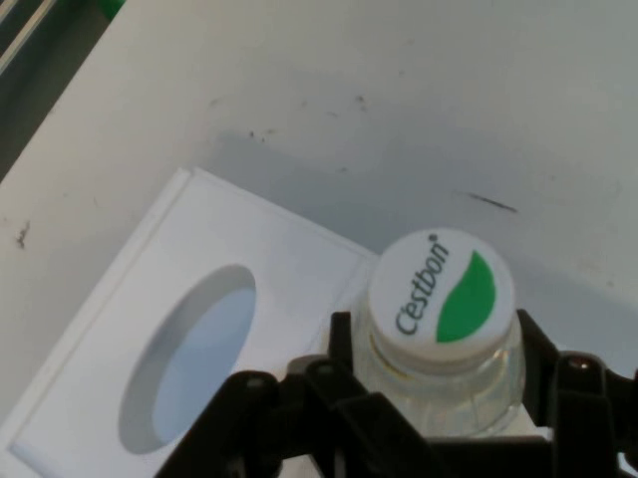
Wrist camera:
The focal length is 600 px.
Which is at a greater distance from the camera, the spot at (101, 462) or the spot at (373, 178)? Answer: the spot at (373, 178)
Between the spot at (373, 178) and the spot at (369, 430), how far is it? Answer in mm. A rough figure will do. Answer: 271 mm
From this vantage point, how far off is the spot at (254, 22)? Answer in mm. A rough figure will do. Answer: 424 mm
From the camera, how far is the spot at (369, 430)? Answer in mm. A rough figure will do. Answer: 104 mm
